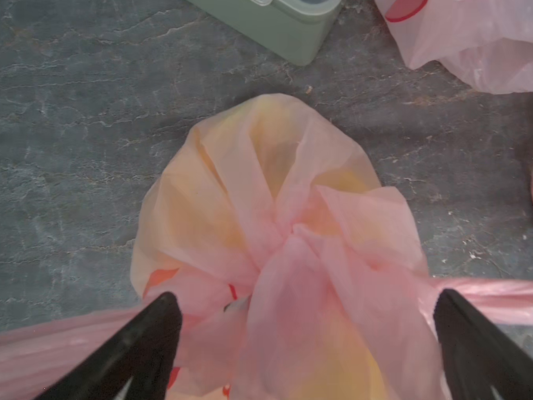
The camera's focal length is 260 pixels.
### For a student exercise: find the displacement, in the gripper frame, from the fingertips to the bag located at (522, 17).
right: 155 millimeters, up: 97 millimeters and forward: 152 millimeters

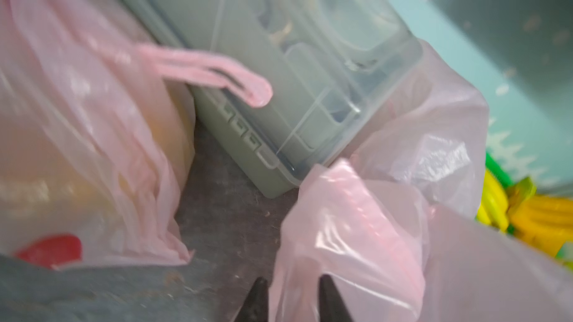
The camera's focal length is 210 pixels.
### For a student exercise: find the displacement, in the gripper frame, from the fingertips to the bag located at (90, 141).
left: 123 millimeters, up: 51 millimeters and forward: 63 millimeters

